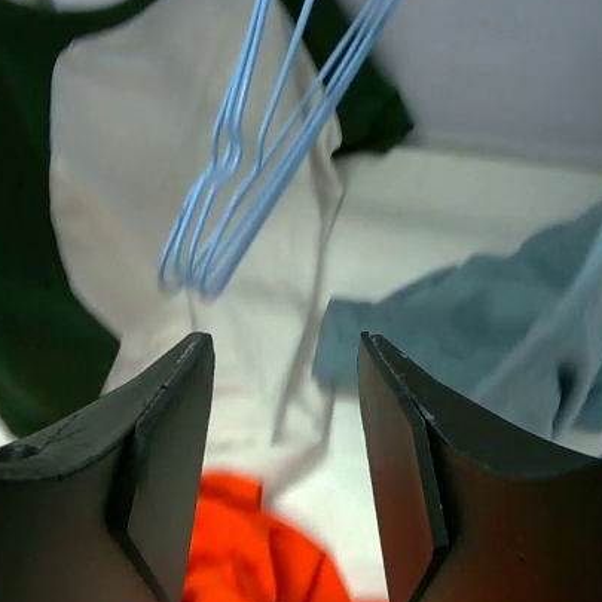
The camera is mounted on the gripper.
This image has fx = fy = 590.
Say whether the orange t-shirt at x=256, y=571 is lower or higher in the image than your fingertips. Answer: lower
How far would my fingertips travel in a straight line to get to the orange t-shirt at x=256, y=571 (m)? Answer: 0.335
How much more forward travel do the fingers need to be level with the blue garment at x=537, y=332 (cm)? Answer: 5.5
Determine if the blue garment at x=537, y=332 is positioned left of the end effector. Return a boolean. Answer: false
